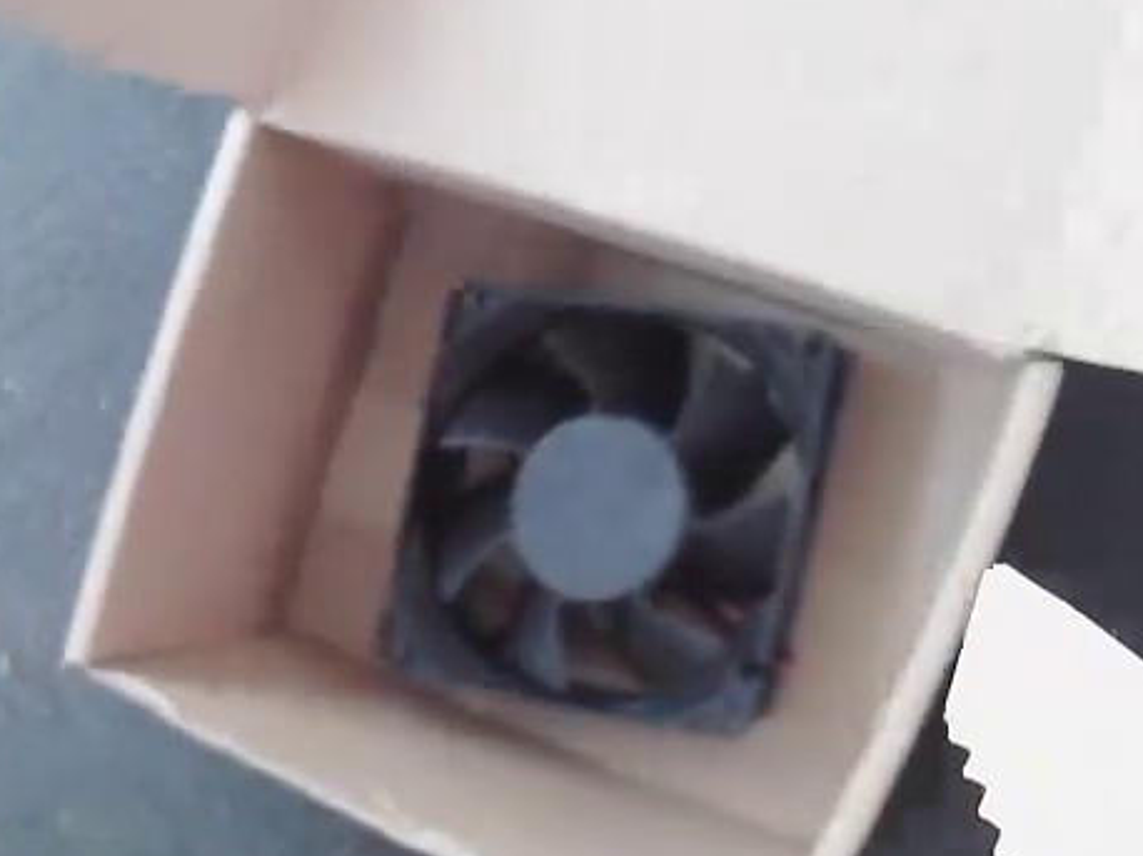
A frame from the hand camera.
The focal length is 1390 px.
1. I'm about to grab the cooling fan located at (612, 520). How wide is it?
Approx. 9.3 cm.
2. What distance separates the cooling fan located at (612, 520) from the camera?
Approx. 31.1 cm.
